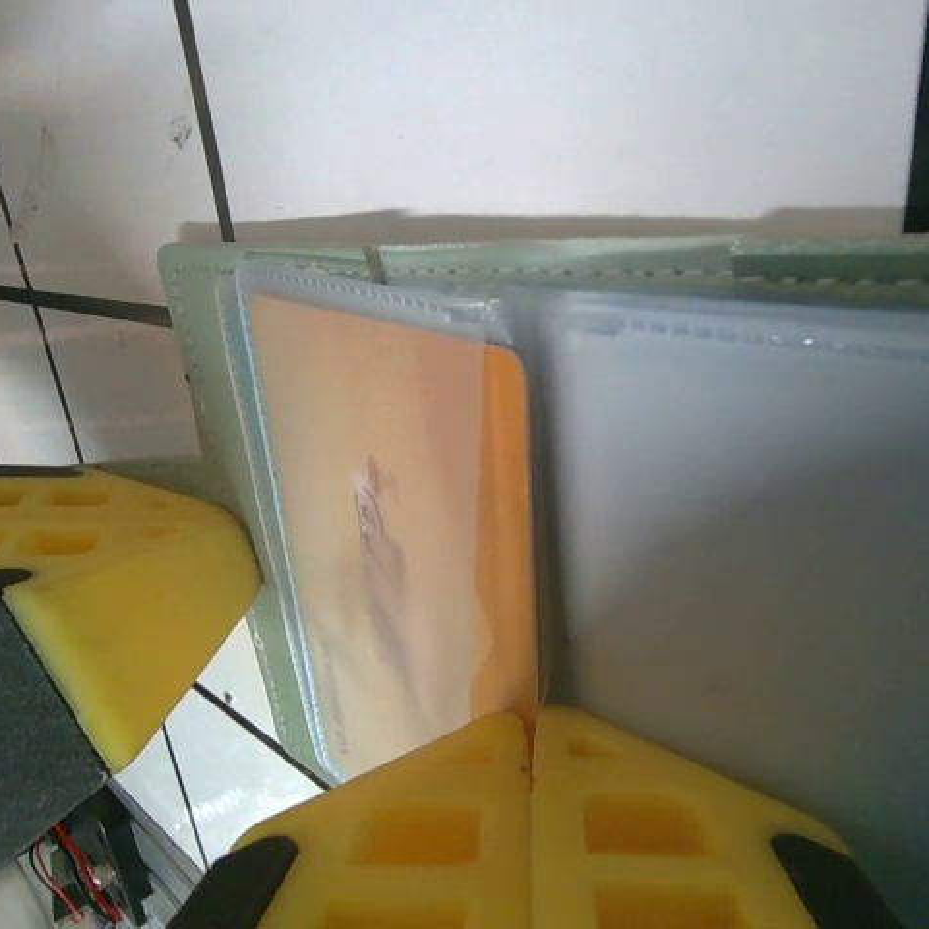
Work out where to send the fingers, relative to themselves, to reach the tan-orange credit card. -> 0.018 m to the left, 0.033 m up and 0.025 m forward
